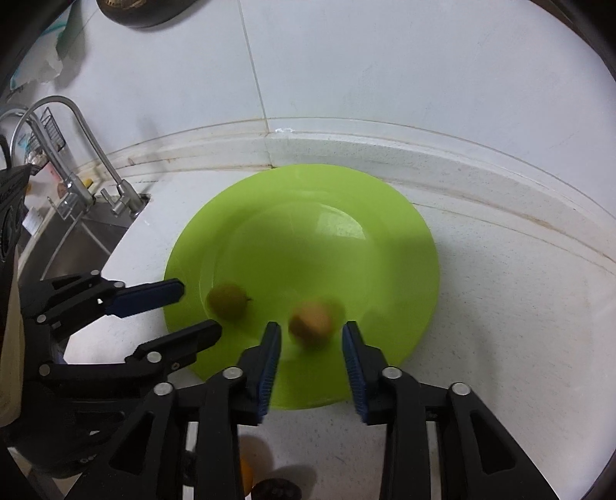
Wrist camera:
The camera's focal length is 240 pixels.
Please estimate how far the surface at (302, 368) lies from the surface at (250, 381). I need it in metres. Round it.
Around 0.07 m.
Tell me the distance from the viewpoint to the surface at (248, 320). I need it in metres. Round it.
Somewhere near 0.16 m.
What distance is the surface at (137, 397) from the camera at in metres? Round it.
Close to 0.07 m.
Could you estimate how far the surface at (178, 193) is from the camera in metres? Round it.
0.28 m from the camera.
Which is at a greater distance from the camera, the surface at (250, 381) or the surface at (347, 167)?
The surface at (347, 167) is further.
